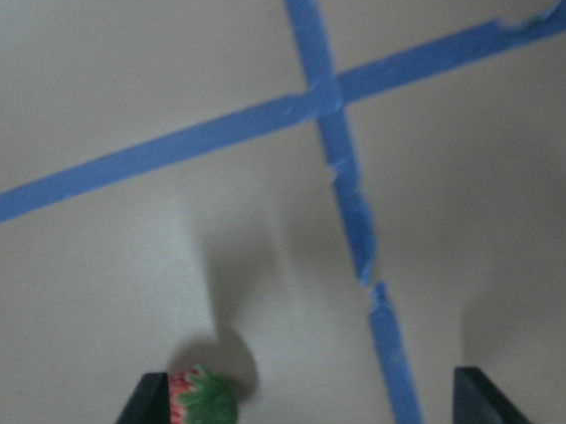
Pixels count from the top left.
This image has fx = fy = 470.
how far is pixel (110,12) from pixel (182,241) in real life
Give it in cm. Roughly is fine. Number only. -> 8
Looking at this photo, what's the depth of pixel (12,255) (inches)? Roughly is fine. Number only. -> 7
